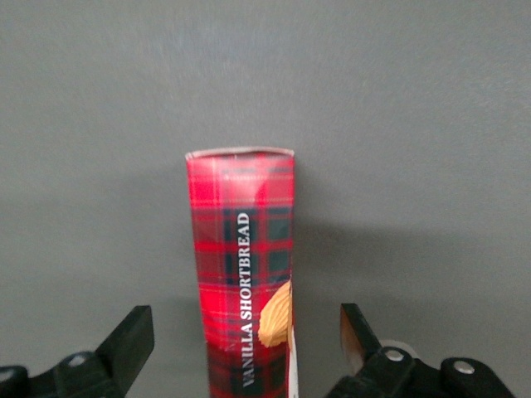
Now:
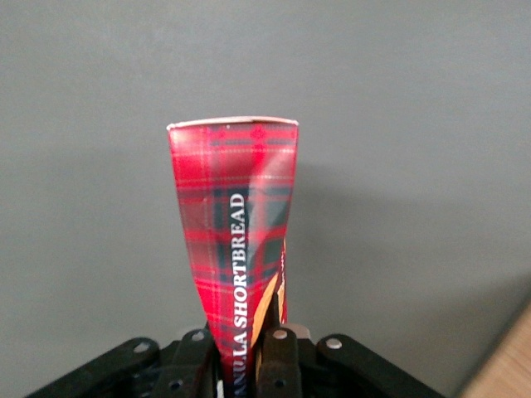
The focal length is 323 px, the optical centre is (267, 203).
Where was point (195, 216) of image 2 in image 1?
moved
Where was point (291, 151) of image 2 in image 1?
moved
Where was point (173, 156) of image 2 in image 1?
moved
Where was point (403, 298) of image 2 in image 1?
out of view
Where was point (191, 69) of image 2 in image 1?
[259, 87]
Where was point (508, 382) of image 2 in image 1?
out of view
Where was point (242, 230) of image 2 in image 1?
moved
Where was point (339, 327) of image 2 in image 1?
out of view
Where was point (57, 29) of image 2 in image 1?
[60, 33]
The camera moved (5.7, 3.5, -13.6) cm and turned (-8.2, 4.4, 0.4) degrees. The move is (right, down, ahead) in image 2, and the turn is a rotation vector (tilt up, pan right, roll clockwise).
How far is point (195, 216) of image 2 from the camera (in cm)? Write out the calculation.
Same point in image 1: it moved, so can't triangulate
Estimated depth ~ 9.9 cm
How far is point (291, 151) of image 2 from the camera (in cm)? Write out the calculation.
Same point in image 1: it moved, so can't triangulate
Estimated depth ~ 9.9 cm
